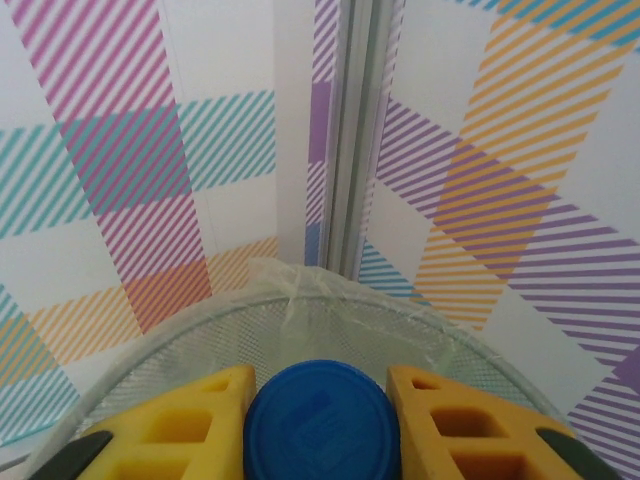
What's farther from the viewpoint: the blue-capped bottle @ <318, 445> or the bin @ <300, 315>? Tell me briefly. the bin
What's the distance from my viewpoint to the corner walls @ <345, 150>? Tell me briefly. 16.2 inches or so.
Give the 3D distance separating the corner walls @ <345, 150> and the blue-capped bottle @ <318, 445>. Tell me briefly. Around 14.4 inches, point to point.
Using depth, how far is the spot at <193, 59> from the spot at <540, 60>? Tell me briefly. Somewhere around 9.7 inches.
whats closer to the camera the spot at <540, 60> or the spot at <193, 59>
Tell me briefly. Looks like the spot at <540, 60>.
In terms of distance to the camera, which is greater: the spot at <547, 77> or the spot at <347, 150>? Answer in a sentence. I'd go with the spot at <347, 150>.
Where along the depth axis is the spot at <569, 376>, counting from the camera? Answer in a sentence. It's 11.3 inches away.
